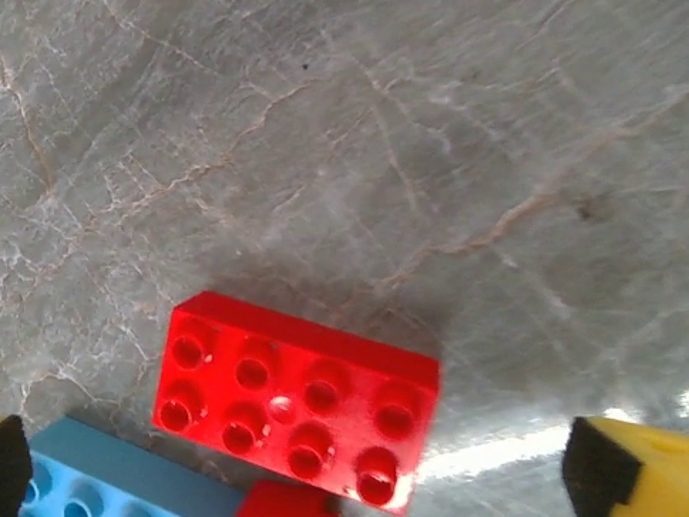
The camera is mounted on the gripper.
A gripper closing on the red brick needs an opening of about 3.5 centimetres.
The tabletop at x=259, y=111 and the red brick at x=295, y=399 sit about 7.0 centimetres from each other.
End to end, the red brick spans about 6.3 centimetres.
